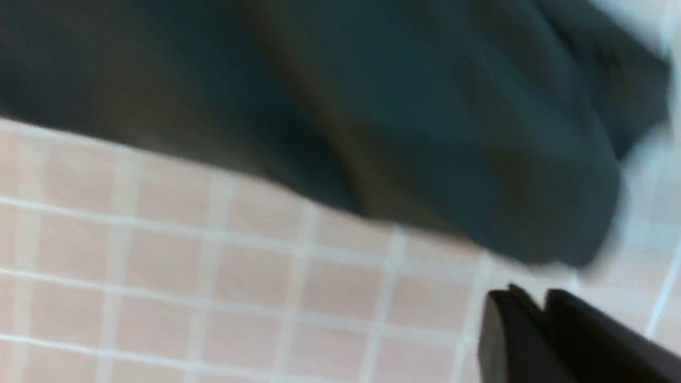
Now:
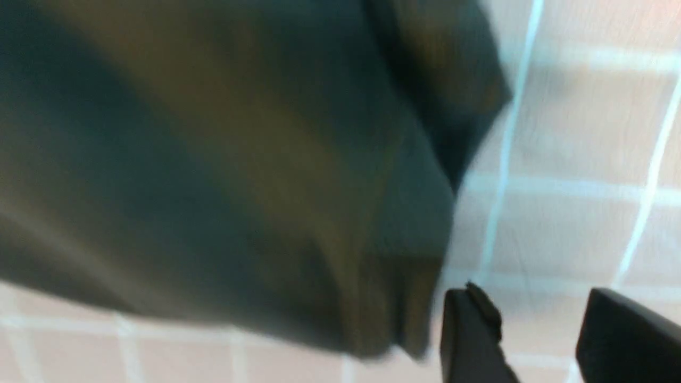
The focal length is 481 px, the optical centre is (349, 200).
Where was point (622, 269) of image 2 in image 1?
out of view
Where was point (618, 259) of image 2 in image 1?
out of view
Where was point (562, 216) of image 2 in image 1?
out of view
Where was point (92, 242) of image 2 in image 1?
out of view
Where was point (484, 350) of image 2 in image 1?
on the gripper
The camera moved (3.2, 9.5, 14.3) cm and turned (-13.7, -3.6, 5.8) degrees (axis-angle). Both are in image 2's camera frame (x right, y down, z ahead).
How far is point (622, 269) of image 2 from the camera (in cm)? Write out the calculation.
Same point in image 1: out of view, so can't triangulate
Estimated depth ≈ 18.6 cm
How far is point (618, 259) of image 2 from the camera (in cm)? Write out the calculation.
Same point in image 1: out of view, so can't triangulate
Estimated depth ≈ 18.4 cm
